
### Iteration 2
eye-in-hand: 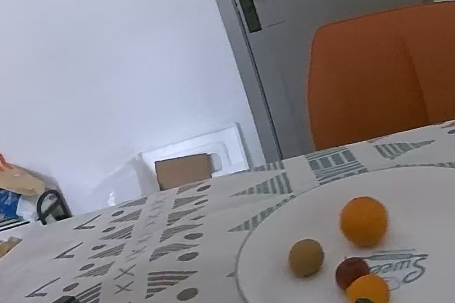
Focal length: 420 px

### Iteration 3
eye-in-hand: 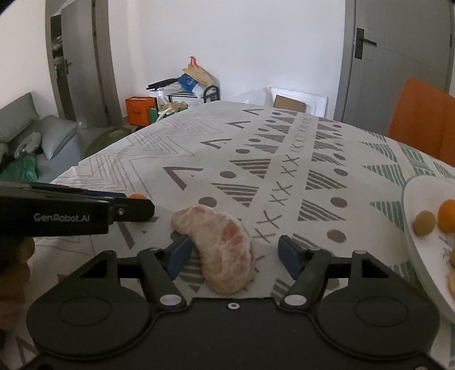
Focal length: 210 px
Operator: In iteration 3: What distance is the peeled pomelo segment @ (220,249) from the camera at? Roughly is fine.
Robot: The peeled pomelo segment @ (220,249) sits about 13 centimetres away.
